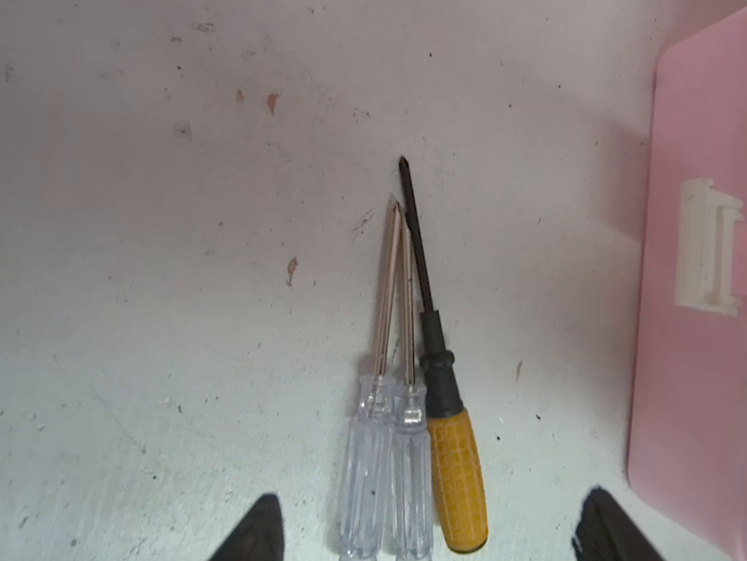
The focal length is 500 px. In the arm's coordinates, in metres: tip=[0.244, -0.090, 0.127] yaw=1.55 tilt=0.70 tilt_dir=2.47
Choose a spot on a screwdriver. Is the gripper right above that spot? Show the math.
Screwdriver: pixel (372, 427)
Going straight down, the gripper lands at: (287, 397)
Error right in the image ≈ 0.031 m
Error up in the image ≈ -0.011 m
Image right, in the arm's axes = (cos(yaw), sin(yaw)) = (cos(1.55), sin(1.55)) = (0.021, 1.000)
Image up, in the arm's axes = (-sin(yaw), cos(yaw)) = (-1.000, 0.021)
Move = error right * image right + error up * image up = 0.031 * (0.021, 1.000) + (-0.011) * (-1.000, 0.021) = (0.012, 0.031) m
New position = tip + move = (0.244, -0.090) + (0.012, 0.031) = (0.256, -0.059) m
Distance to move = sqrt(0.012^2 + 0.031^2) = 0.033 m
Lined up (within 0.02 m)? 0.033 >= 0.02, so no
